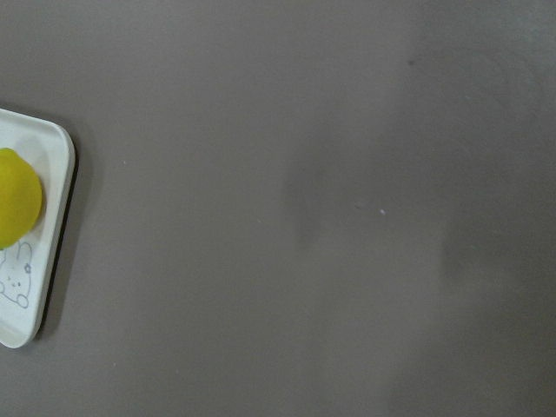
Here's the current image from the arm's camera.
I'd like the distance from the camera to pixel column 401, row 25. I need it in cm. 24.9 centimeters.
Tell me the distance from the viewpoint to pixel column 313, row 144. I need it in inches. 10.7 inches.
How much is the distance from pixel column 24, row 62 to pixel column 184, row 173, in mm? 240 millimeters.
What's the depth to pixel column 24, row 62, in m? 0.409 meters.
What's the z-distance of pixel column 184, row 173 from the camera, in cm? 31.8 centimeters.
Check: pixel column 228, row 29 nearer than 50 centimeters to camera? Yes.
